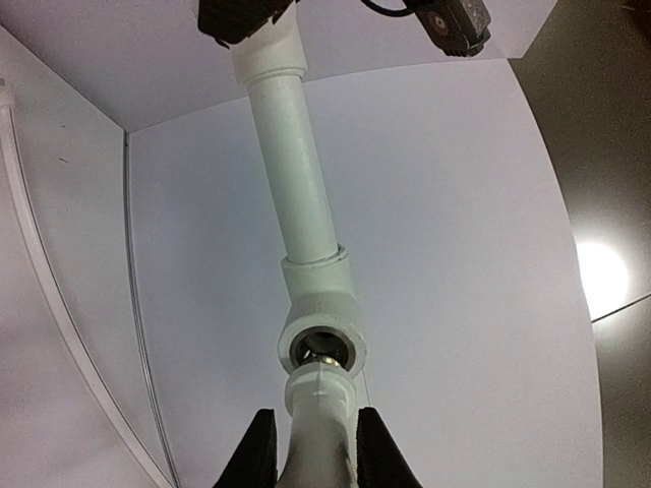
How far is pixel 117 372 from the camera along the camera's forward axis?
1.628 ft

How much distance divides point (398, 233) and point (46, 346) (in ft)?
1.973

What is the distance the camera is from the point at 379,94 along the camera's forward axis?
2.265 feet

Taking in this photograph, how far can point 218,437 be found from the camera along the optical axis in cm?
59.2

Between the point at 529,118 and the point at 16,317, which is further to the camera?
the point at 529,118

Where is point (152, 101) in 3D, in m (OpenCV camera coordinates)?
(-0.344, -0.298, 0.631)

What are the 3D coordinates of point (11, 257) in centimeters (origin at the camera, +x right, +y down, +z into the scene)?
(-38.3, 1.6, 32.2)

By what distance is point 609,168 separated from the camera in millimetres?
681

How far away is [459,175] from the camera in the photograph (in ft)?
2.137

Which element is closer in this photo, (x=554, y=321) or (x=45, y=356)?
(x=45, y=356)

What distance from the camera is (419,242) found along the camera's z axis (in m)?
0.634

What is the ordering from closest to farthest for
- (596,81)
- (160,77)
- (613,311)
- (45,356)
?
(45,356) < (160,77) < (613,311) < (596,81)

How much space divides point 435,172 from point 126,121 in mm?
666

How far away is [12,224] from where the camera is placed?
13.05 inches

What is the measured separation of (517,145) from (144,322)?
0.863 metres

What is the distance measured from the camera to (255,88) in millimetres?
148

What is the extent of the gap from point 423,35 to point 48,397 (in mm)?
887
